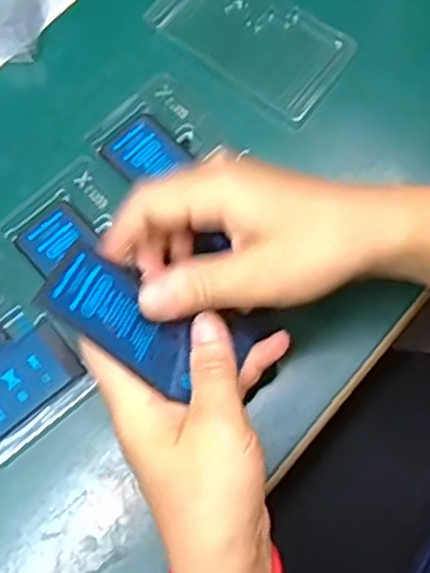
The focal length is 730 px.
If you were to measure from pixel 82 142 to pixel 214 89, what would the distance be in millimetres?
90

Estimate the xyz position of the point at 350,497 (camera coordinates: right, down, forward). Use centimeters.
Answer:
(9.3, 14.4, 52.6)

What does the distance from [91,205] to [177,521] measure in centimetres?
19.1

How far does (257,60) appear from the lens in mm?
468

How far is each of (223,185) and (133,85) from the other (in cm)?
16.2

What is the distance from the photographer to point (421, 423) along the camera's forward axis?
540mm

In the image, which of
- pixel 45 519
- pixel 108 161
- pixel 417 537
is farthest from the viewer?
pixel 417 537

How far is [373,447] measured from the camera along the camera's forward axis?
1.754ft

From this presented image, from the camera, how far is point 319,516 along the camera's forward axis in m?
0.525

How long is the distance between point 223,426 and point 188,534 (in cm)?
4.7

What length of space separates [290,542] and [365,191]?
0.285m

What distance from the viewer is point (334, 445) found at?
538 millimetres

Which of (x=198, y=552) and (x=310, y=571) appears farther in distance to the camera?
(x=310, y=571)

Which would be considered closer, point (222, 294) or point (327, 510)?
point (222, 294)

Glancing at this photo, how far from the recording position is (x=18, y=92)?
1.551 feet

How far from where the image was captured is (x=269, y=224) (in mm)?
326

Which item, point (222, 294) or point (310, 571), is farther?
point (310, 571)

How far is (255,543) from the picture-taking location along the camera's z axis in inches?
13.06

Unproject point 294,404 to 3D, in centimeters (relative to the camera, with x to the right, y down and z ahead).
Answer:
(4.3, 6.4, 41.3)

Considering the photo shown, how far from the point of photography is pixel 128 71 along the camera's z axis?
1.511ft

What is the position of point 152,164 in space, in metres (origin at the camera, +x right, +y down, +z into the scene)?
(-0.038, -0.074, 0.439)

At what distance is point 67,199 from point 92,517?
0.177 m

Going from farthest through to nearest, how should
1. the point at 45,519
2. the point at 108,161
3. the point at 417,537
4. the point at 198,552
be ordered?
the point at 417,537 > the point at 108,161 > the point at 45,519 > the point at 198,552
